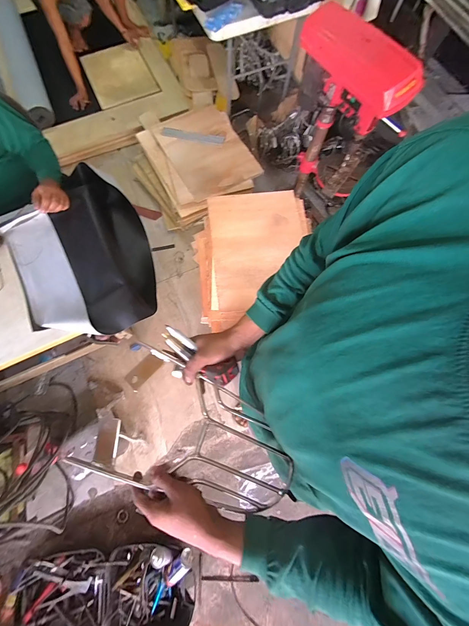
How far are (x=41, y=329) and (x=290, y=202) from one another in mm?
1235

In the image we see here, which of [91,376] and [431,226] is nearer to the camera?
[431,226]

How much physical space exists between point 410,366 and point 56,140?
242.2 cm

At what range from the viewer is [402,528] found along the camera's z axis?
22.7 cm

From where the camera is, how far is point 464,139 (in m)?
0.20

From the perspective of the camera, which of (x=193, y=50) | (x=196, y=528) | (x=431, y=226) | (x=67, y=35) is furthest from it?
(x=193, y=50)

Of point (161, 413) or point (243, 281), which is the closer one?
point (243, 281)

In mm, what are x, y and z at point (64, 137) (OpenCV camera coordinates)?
(-1206, -1244, 1765)

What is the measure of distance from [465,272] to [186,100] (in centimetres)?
234.7

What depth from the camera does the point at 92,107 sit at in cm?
185.3

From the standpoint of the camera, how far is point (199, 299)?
1658mm

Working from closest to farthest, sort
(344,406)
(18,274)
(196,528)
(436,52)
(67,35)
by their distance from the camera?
(344,406)
(196,528)
(18,274)
(436,52)
(67,35)

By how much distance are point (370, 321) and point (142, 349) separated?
4.788ft

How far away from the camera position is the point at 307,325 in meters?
0.30

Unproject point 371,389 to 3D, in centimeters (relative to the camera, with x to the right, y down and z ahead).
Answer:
(10.6, 5.8, 23.1)

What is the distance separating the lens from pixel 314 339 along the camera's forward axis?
28.3cm

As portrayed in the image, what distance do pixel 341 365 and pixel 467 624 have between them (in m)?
0.18

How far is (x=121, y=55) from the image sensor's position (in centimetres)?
189.7

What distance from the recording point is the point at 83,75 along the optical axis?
1825 mm

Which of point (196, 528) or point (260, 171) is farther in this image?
point (260, 171)

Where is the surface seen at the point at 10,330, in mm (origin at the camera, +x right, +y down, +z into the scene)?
(-696, 50, 806)

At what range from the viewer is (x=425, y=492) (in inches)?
8.27

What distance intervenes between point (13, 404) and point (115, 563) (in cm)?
87.1
